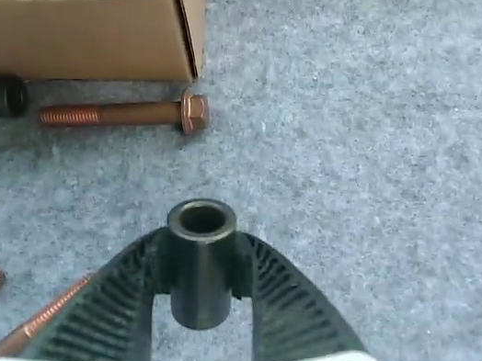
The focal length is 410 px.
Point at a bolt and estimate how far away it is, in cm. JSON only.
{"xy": [189, 112], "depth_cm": 17.8}
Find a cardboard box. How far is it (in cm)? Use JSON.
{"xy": [36, 15], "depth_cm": 14.3}
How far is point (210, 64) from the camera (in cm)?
20.2
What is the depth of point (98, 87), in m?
0.195
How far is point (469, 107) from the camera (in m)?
0.188
